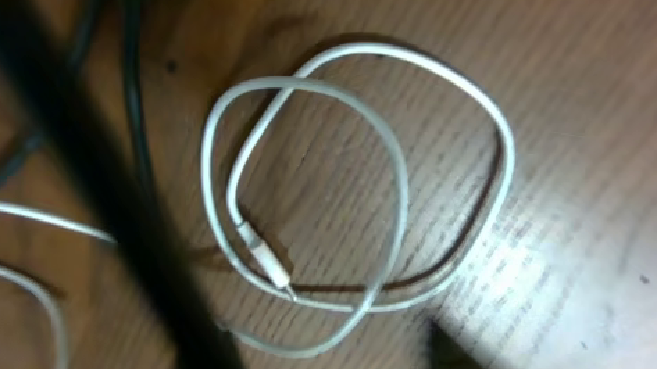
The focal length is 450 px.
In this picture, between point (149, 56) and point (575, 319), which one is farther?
point (575, 319)

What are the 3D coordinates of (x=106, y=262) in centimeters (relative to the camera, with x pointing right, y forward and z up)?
(-7.5, 14.9, -2.7)

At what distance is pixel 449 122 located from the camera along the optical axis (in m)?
0.137

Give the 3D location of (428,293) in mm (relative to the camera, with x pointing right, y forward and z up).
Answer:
(35, 160, -39)

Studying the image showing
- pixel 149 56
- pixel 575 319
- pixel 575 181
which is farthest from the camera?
pixel 575 319

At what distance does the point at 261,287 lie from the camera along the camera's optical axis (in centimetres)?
15.6

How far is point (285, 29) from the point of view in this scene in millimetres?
124

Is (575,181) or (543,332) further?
(543,332)

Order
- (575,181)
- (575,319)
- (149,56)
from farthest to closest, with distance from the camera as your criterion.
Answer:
(575,319) > (575,181) > (149,56)

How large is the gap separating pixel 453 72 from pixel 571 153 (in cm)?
4.7

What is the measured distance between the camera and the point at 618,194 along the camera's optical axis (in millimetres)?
149

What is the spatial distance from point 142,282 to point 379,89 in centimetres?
10.2

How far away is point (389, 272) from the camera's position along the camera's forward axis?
0.156 metres

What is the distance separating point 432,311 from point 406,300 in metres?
0.011

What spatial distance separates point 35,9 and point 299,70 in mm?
72

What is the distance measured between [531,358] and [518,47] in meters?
0.118

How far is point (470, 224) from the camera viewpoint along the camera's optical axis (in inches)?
5.90

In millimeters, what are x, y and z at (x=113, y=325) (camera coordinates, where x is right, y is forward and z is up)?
(-79, 159, -51)

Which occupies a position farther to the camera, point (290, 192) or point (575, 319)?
point (575, 319)

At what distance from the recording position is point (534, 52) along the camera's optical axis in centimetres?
13.0

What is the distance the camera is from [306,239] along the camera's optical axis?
0.150 meters

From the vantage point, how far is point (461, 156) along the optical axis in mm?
141

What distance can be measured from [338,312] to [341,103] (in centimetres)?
7.6
